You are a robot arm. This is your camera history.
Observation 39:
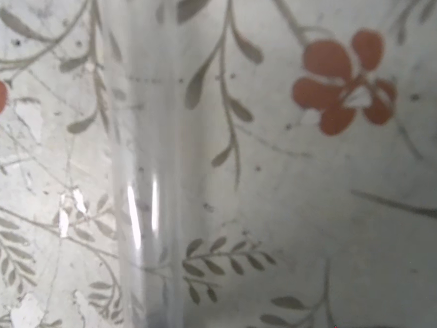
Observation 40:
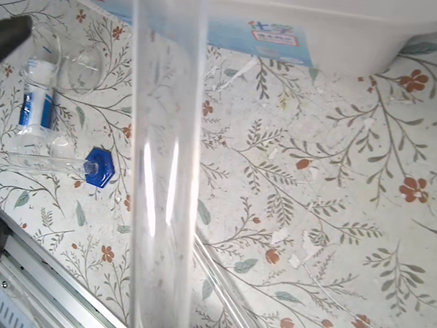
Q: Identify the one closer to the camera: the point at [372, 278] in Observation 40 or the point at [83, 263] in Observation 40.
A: the point at [372, 278] in Observation 40
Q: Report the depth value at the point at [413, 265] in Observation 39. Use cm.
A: 8 centimetres
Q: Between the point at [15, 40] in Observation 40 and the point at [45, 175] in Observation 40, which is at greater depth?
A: the point at [45, 175] in Observation 40
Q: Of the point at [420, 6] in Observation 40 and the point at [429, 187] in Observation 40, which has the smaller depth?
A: the point at [420, 6] in Observation 40
